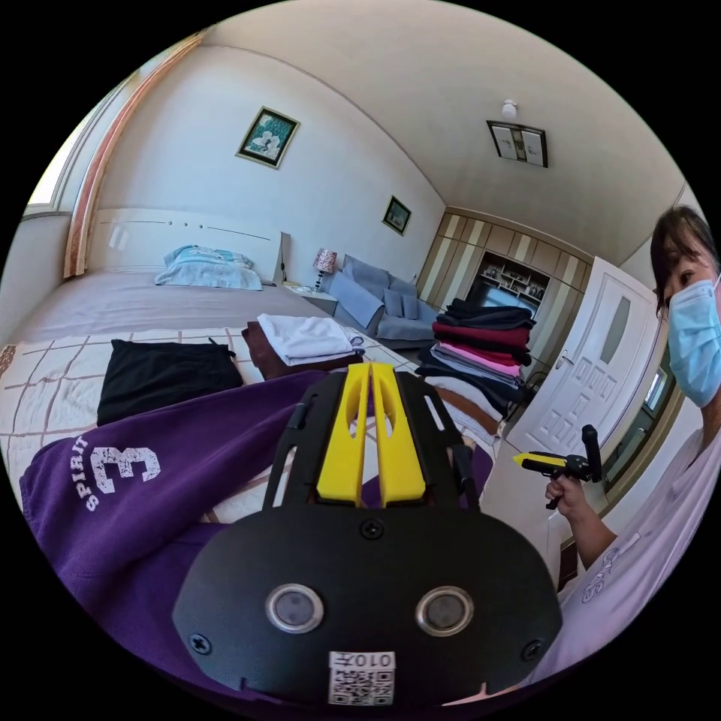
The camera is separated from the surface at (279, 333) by 48.1 centimetres.
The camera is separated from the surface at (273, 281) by 174.5 centimetres.
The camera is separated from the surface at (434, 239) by 334.4 centimetres.
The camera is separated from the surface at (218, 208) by 115.0 centimetres.
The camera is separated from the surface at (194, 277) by 101.1 centimetres.
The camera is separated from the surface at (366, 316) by 203.5 centimetres.
